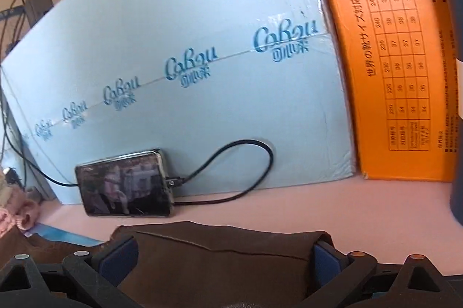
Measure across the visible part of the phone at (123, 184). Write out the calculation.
Physical span ≈ 7.4 cm
Endpoints: (118, 156), (130, 216)
Span in the image = sqrt((130 - 118)^2 + (216 - 156)^2) = 61 px
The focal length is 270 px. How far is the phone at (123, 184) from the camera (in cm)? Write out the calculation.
Distance = focal length * physical span / span in the image = 270 * 7.4 / 61 = 32.8 cm
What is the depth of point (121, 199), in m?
0.32
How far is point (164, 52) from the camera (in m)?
0.23
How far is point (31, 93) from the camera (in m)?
0.32
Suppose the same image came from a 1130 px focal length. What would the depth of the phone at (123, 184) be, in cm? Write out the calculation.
Distance = focal length * physical span / span in the image = 1130 * 7.4 / 61 = 137.1 cm
